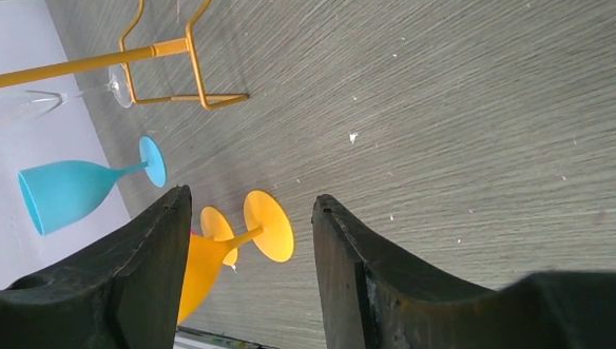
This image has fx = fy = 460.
Prompt: Could you estimate how far the surface at x=546, y=20 is from the camera? Roughly is fine. Use a full sentence.
Response: The camera is separated from the surface at x=546, y=20 by 21 centimetres.

Prompt: Let me know the depth of the surface at x=492, y=149. Roughly is fine. Use a full sentence.
Response: Relative to the camera, the surface at x=492, y=149 sits at a depth of 25 centimetres.

Prompt: Which is the more faraway one, the surface at x=536, y=191 or the surface at x=225, y=190? Use a full sentence.
Response: Between the surface at x=536, y=191 and the surface at x=225, y=190, the object deeper in the scene is the surface at x=225, y=190.

Prompt: Camera distance of the surface at x=222, y=63? Roughly is fine. Use a full sentence.
Response: The surface at x=222, y=63 has a depth from the camera of 41 centimetres.

